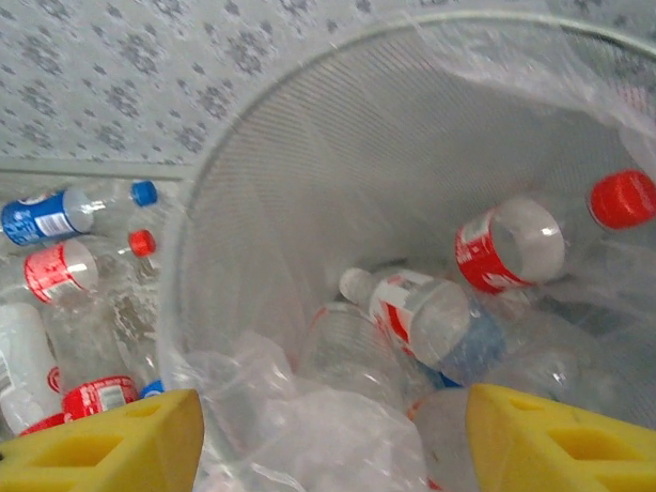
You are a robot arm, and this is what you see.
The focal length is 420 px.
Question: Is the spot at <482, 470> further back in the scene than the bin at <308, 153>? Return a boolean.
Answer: false

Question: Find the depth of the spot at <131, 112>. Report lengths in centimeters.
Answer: 50.8 centimeters

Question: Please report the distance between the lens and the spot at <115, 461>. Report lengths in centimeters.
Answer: 6.1 centimeters

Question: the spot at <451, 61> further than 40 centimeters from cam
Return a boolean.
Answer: false

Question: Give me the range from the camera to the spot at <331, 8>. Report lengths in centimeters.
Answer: 35.4 centimeters

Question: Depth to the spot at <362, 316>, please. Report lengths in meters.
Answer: 0.337 meters

